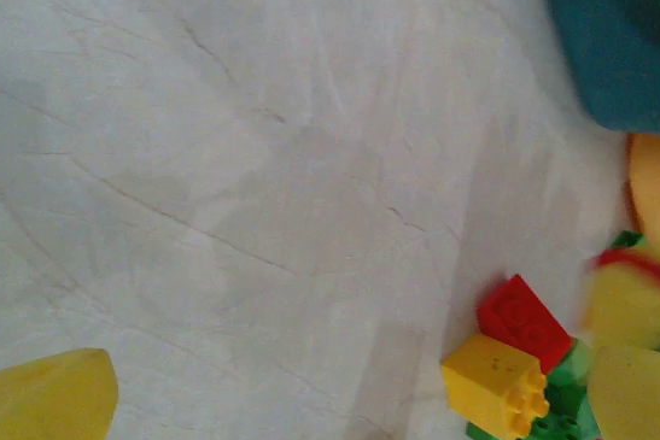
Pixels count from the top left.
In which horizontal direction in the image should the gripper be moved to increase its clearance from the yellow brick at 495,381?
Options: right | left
left
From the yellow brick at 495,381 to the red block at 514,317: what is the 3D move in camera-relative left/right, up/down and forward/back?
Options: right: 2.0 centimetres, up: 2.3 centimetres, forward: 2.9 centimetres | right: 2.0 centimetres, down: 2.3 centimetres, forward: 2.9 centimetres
right: 2.0 centimetres, up: 2.3 centimetres, forward: 2.9 centimetres
